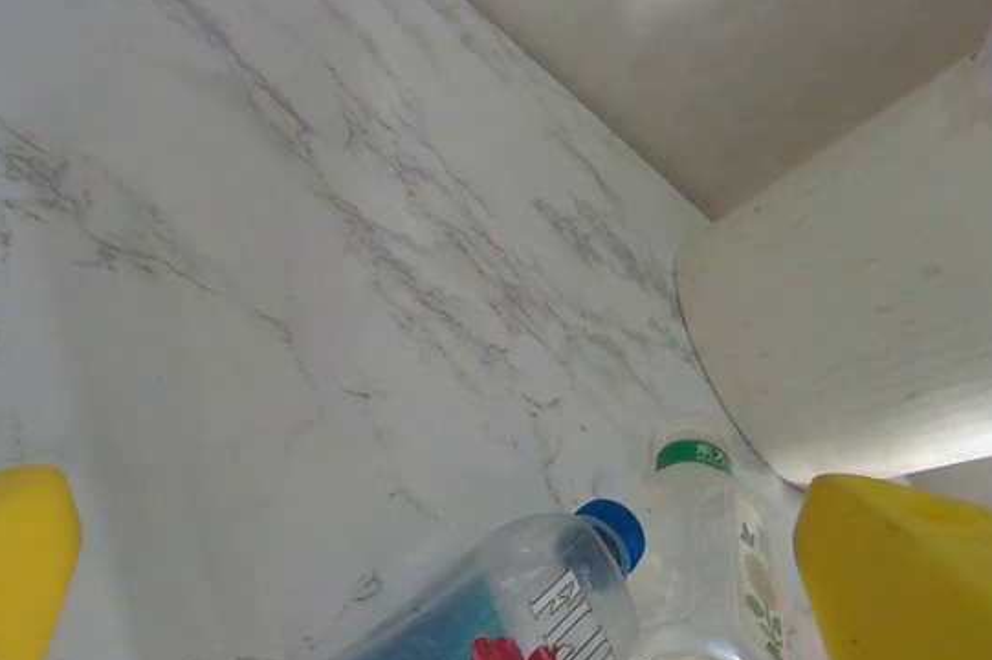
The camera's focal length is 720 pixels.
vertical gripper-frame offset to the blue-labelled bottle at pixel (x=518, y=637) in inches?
4.6 inches down
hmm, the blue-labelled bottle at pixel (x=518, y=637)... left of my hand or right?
right
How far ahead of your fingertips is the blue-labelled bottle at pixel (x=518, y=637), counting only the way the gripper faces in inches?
2.4 inches
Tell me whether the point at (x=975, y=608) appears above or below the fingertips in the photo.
below
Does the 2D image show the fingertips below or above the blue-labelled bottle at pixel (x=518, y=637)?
above
